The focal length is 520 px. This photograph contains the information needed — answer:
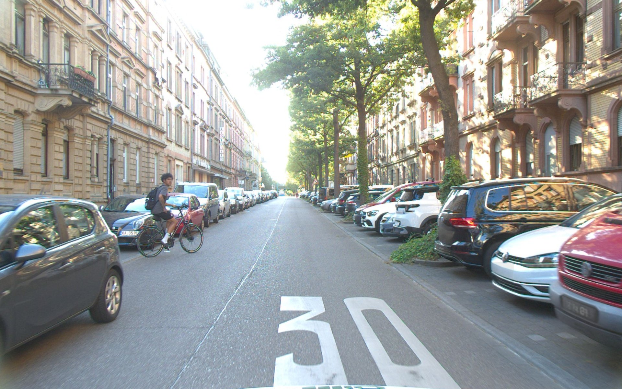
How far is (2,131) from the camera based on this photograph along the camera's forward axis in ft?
54.2

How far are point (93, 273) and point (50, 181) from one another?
1671 centimetres

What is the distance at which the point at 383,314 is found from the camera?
671 centimetres

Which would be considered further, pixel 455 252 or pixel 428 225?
pixel 428 225

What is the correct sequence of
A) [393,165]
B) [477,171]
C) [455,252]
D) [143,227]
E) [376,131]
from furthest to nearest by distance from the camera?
[376,131] → [393,165] → [477,171] → [143,227] → [455,252]

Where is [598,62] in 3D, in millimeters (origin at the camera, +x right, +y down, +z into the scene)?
(9692, -4216, 17946)

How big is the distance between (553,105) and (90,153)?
20.0 metres

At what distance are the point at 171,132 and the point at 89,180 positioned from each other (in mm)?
17449

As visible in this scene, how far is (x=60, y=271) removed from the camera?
4955 millimetres

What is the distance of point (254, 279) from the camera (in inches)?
362

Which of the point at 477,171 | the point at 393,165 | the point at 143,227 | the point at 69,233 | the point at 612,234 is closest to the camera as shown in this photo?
the point at 612,234

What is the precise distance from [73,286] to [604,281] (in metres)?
4.90

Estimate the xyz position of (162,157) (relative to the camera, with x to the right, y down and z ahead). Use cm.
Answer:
(-1088, -232, 3712)

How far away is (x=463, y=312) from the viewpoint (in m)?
6.87

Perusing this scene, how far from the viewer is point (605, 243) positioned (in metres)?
4.42

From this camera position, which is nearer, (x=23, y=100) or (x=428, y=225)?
(x=428, y=225)

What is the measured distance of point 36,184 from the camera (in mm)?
19026

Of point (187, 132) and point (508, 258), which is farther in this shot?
point (187, 132)

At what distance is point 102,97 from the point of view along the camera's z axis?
1000 inches

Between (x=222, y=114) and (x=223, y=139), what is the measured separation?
5.37 meters

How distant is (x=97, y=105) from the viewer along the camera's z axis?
21.2m

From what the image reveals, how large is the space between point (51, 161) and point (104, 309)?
54.5 ft

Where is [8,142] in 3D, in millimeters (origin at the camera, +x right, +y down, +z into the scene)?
(-10084, -1527, 17133)
